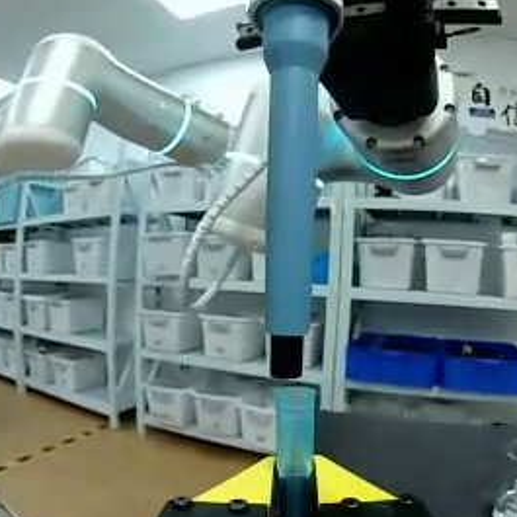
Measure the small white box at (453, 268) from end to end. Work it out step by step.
Actual span: about 22.5 cm
Endpoints: (452, 291), (455, 240)
Apparent span = sqrt((455 - 452)^2 + (291 - 240)^2) = 51 px
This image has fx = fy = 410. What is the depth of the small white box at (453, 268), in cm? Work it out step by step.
Distance = focal length * actual span / apparent span = 410 * 22.5 / 51 = 180.9 cm
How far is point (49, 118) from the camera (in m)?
0.388
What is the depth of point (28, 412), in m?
2.402
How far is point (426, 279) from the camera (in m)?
1.791
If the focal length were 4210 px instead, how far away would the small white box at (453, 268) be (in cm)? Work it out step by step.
Distance = focal length * actual span / apparent span = 4210 * 22.5 / 51 = 1857.4 cm
